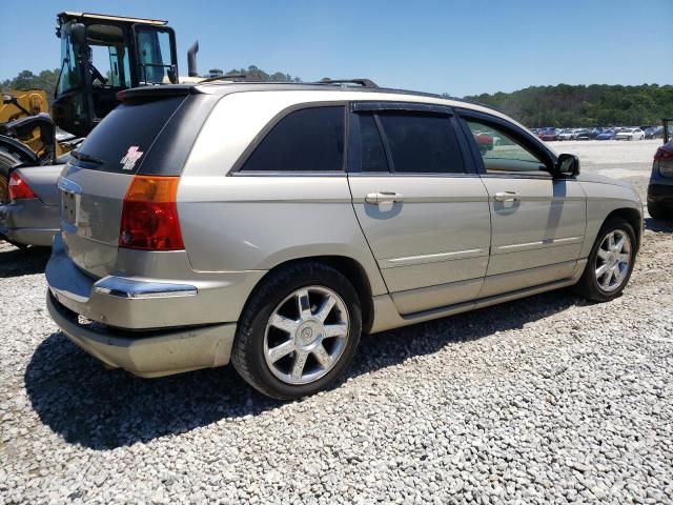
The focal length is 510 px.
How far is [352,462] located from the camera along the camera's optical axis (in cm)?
245

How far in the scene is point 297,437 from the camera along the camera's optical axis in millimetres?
2645

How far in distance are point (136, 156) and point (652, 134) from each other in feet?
253

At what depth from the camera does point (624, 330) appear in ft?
13.0

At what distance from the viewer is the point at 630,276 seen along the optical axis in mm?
5102

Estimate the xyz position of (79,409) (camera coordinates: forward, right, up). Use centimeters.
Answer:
(284, -142, -87)

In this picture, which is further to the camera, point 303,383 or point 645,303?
point 645,303

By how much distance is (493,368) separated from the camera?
338cm

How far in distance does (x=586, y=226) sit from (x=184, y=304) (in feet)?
11.1

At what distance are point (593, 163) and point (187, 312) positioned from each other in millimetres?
23583

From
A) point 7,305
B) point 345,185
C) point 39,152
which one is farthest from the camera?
point 39,152

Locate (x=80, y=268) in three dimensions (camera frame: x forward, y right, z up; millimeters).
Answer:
(2861, -1425, -91)

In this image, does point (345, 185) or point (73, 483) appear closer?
point (73, 483)

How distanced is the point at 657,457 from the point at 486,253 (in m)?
1.58

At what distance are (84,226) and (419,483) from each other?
6.97 feet

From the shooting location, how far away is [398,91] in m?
3.47

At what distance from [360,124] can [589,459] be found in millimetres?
2168

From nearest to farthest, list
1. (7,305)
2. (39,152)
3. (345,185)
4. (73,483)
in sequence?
1. (73,483)
2. (345,185)
3. (7,305)
4. (39,152)

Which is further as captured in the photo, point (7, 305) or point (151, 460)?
point (7, 305)

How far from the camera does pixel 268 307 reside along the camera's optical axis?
2.71 metres

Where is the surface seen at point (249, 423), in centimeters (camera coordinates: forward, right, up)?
(277, -47, -92)

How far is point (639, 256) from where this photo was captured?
6.27m

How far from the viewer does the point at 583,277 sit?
179 inches
